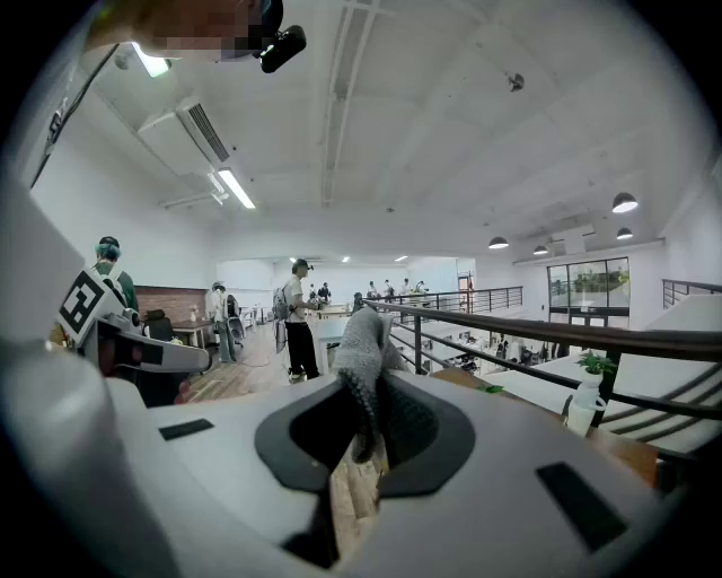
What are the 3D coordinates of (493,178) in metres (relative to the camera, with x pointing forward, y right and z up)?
(2.614, 2.580, 2.198)

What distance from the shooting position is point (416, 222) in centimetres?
408.3

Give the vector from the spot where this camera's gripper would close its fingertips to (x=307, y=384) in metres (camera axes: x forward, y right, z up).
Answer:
(-0.024, -0.024, 0.001)

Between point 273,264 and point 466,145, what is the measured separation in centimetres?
514.4

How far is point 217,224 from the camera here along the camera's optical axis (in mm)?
3304

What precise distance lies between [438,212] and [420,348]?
3.922 meters

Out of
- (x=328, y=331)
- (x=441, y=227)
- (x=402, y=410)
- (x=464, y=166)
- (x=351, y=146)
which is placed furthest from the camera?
(x=441, y=227)

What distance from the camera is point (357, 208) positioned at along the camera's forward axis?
3.861 metres

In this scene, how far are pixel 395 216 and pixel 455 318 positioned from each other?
11.678 ft

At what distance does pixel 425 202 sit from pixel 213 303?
514.7 cm

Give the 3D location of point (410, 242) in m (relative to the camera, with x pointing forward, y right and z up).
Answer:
(4.096, 1.112, 1.140)

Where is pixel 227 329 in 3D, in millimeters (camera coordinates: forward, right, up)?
(2639, -2572, -766)

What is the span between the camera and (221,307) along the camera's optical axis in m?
2.622

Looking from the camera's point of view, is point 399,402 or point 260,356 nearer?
point 399,402

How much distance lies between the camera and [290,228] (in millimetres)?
3671

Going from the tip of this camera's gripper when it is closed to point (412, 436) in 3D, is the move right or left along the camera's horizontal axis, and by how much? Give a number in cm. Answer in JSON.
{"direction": "right", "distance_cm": 2.9}

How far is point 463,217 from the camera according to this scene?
4.251m

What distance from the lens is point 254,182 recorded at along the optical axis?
2617 mm

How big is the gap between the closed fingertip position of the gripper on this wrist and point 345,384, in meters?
0.021

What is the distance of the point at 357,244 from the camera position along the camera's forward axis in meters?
3.922

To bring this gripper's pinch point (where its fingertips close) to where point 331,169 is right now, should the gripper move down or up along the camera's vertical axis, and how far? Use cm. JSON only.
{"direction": "up", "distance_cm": 216.9}

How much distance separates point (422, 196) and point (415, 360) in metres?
3.673

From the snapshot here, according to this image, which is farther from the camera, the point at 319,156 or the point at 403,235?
the point at 403,235

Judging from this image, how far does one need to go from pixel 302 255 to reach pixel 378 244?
1.788 m

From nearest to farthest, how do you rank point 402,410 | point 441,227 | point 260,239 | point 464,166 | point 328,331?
point 402,410
point 328,331
point 464,166
point 260,239
point 441,227

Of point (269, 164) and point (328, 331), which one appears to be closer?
point (328, 331)

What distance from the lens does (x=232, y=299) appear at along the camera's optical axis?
115.36 inches
